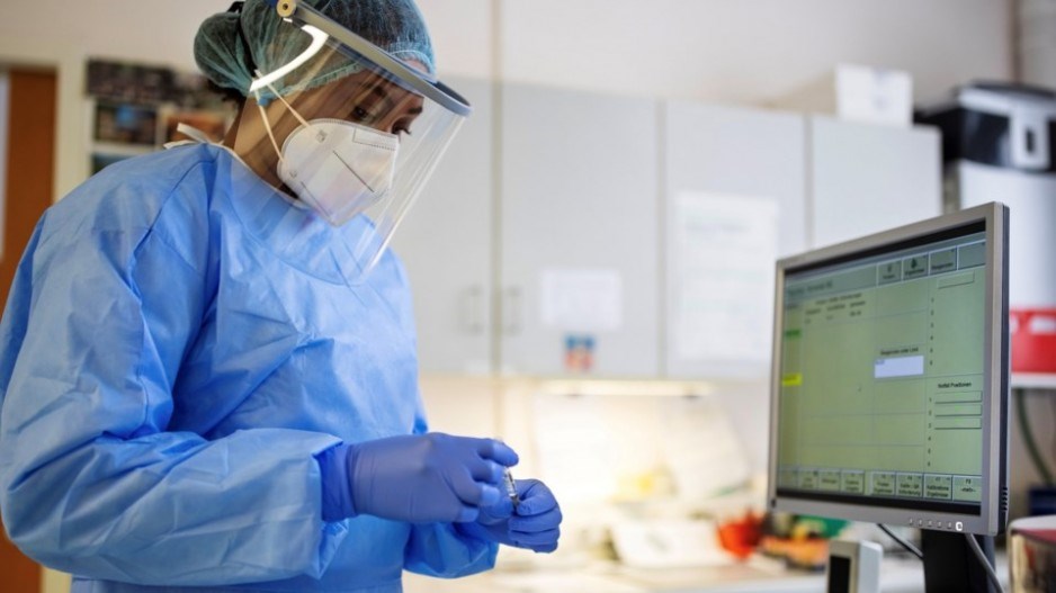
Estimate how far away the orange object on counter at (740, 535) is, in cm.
306.6
